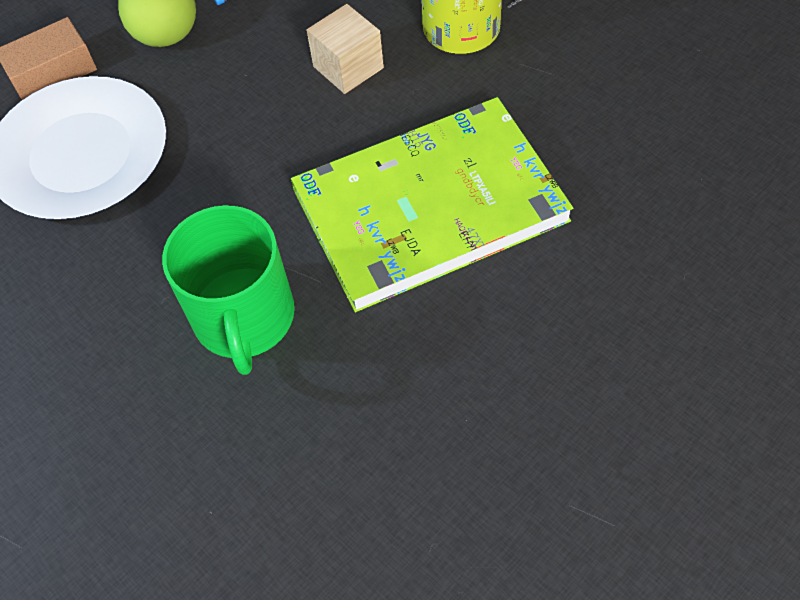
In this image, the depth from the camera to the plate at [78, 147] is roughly 36 inches.
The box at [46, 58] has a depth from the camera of 37 inches.
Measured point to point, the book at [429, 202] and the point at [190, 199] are 9 inches apart.
